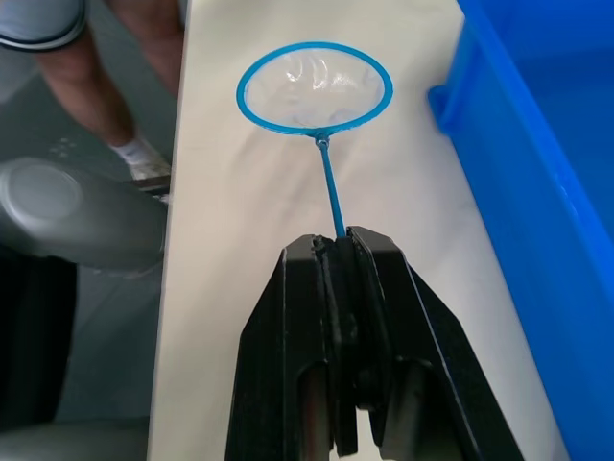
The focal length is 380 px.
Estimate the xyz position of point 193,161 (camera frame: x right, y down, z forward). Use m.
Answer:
(-0.081, -0.046, 0.265)

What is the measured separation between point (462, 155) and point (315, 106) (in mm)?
110

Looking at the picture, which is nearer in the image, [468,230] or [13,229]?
[468,230]

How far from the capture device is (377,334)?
6.1 centimetres

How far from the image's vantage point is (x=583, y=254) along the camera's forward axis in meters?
0.14

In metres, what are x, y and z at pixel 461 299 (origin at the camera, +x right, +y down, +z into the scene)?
(0.086, 0.040, 0.210)

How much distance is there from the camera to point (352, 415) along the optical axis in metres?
0.07

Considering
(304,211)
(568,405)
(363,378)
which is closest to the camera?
(363,378)

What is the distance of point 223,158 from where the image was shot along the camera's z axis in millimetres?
265

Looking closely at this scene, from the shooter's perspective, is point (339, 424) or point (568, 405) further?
point (568, 405)

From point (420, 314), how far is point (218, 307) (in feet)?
0.56

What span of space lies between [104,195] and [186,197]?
0.587ft

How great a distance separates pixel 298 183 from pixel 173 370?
134 millimetres

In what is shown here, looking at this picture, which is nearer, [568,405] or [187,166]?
[568,405]

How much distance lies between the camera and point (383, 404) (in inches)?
2.44

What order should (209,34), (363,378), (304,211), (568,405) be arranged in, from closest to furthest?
(363,378) < (568,405) < (304,211) < (209,34)

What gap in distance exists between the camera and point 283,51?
0.677 feet

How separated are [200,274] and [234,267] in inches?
0.81

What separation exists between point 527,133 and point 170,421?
21.6 centimetres

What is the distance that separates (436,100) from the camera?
262mm

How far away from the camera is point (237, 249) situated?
23.1cm

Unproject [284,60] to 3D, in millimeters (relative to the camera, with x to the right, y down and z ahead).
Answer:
(-13, -92, 205)

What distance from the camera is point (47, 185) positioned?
33.4 cm
